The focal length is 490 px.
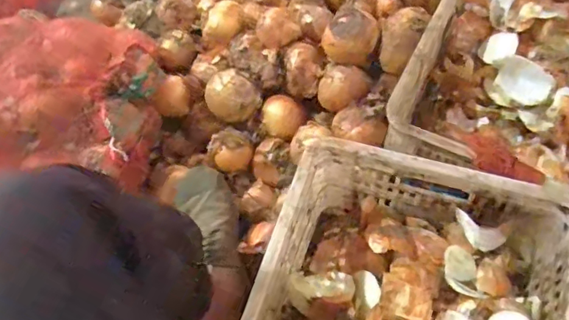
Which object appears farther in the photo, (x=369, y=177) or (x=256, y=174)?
(x=256, y=174)

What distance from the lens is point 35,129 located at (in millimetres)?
760

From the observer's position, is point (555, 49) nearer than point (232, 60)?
Yes

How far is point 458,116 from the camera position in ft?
2.744

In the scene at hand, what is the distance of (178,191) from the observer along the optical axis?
2.771ft

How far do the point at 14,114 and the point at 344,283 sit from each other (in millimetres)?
560

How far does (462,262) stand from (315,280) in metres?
0.213

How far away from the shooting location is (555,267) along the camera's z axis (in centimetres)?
61.1

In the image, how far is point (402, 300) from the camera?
0.617 meters

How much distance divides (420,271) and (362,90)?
34.6 centimetres

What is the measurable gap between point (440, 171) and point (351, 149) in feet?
0.393

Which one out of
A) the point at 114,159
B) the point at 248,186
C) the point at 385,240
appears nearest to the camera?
the point at 385,240

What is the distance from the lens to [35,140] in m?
0.764

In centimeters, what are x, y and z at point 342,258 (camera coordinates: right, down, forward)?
(8.7, 14.6, 72.5)

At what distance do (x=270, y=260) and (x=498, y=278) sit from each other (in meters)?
0.318

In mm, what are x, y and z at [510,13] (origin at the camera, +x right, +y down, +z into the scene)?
(388, -253, 837)

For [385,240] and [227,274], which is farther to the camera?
[227,274]

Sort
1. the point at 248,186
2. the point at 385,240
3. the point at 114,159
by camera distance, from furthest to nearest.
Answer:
the point at 248,186 > the point at 114,159 > the point at 385,240

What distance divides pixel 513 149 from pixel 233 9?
586 mm

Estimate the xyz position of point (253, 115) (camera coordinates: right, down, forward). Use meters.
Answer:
(-0.058, -0.084, 0.913)

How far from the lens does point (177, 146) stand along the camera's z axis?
0.955 meters

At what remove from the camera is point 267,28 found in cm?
90.7

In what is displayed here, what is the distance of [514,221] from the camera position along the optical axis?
64.5 centimetres
